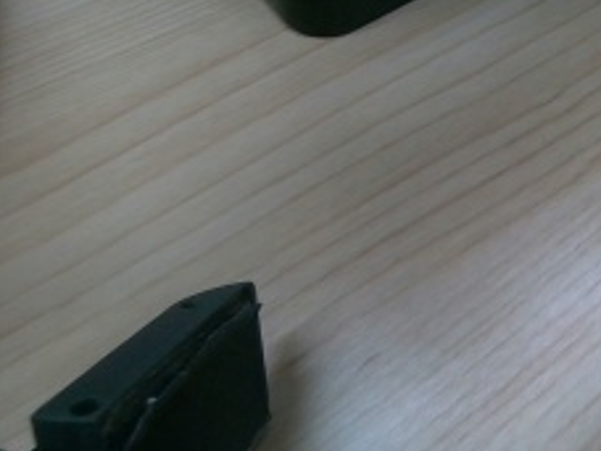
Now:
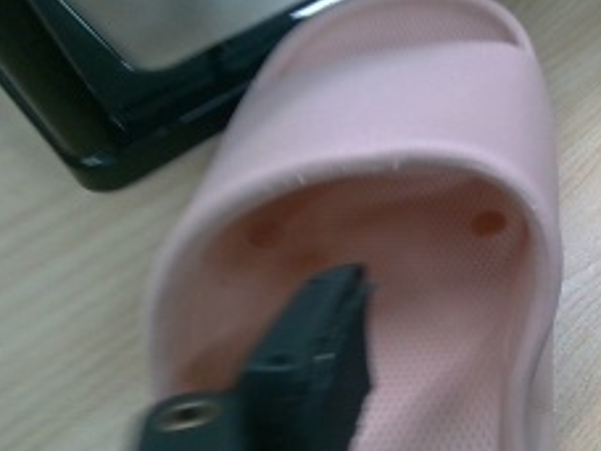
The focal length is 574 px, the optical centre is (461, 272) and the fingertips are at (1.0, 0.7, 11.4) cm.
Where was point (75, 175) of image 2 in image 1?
[281, 11]
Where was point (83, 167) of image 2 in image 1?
out of view
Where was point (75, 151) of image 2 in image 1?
out of view
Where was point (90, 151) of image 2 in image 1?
out of view
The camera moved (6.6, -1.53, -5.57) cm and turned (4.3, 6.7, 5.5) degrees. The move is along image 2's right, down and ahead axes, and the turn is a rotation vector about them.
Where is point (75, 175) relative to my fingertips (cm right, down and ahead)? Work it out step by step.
In image 1: (281, 11)
Lens distortion: small
Corrected for the turn = (281, 11) rotated by (-4.3, -6.7, -5.5) degrees = (188, 72)
Parallax in x = 188 − 75 = 113 px
Pixels from centre = 188 − 461 = -273 px
Depth = (focal length × move right − pixels from centre × move ahead) ÷ parallax = (574 × 6.6 − (-273) × (-5.57)) ÷ 113 = (3788.4 − 1520.61) ÷ 113 = 2267.79 ÷ 113 = 20.1 cm
Right of the camera ≈ -13.7 cm
Down from the camera ≈ -3.4 cm
From the fingertips = (right, down, depth) − fingertips = (-13.7, -3.4, 20.1) − (1.0, 0.7, 11.4) = (-14.7, -4.1, 8.7) cm
Is that point where the fingertips would close? no
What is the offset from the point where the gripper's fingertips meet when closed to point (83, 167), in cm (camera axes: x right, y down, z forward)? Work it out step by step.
In image 1: out of view, so can't triangulate
Depth ≈ 18.7 cm
Right of the camera ≈ -12.5 cm
Down from the camera ≈ -3.4 cm
From the fingertips = (right, down, depth) − fingertips = (-12.5, -3.4, 18.7) − (1.0, 0.7, 11.4) = (-13.5, -4.1, 7.3) cm
Is that point where the fingertips would close? no
